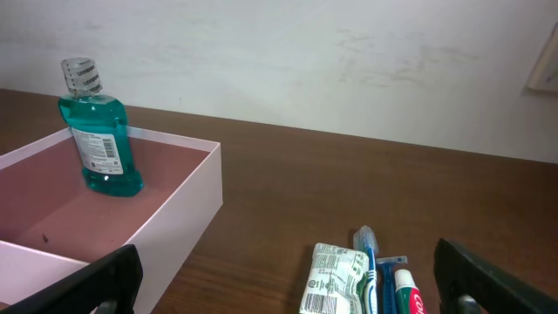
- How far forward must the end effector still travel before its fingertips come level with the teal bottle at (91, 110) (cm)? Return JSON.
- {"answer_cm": 23.0}
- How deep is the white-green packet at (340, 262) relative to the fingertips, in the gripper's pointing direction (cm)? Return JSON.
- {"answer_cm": 12.9}
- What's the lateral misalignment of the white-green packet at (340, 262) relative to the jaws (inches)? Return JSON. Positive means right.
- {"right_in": 2.3}
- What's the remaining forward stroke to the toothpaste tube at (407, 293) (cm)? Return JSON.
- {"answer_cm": 11.0}
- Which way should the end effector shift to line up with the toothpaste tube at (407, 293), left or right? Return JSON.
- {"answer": "right"}
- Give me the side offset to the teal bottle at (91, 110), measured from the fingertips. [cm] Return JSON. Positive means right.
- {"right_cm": -20.6}
